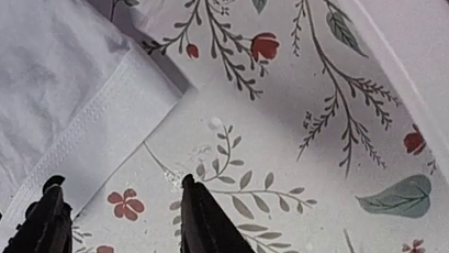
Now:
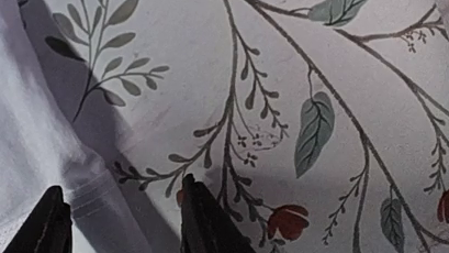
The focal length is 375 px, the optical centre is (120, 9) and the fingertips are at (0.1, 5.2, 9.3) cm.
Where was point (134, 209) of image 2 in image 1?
[163, 69]
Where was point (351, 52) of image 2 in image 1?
out of view
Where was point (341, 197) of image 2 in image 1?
[294, 19]
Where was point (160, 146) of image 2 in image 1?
[167, 21]
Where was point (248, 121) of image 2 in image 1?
out of view
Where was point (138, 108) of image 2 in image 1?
[147, 2]
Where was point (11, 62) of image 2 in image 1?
out of view
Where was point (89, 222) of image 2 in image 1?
[134, 83]
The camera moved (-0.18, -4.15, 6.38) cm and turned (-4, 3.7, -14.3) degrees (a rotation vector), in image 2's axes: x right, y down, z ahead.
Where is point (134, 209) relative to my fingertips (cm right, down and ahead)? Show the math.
In image 1: (163, 69)
Lens distortion: too large to triangulate
Estimated depth ≈ 10.0 cm
Right of the camera ≈ 0.4 cm
Down from the camera ≈ 5.9 cm
Offset = (right, down, depth) - fingertips = (0.4, 5.9, 10.0) - (0.1, 5.2, 9.3) = (0.3, 0.7, 0.7) cm
Between the fingers? yes
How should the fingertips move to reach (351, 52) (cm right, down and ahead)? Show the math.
In image 1: out of view, so can't triangulate
Estimated depth ≈ 8.9 cm
Right of the camera ≈ 6.3 cm
Down from the camera ≈ 1.2 cm
Offset = (right, down, depth) - fingertips = (6.3, 1.2, 8.9) - (0.1, 5.2, 9.3) = (6.2, -4.0, -0.4) cm
Between the fingers? no
